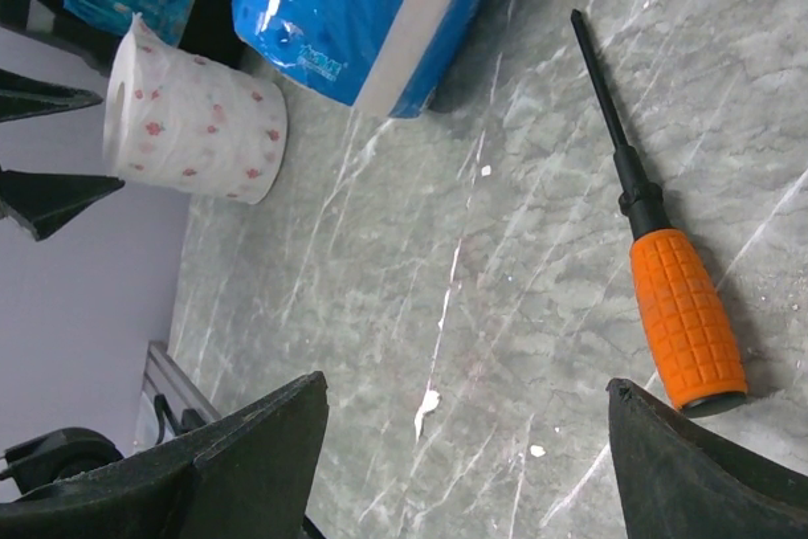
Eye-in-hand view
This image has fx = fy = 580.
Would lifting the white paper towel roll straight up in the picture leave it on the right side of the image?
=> no
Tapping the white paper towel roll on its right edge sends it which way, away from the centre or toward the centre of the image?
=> away from the centre
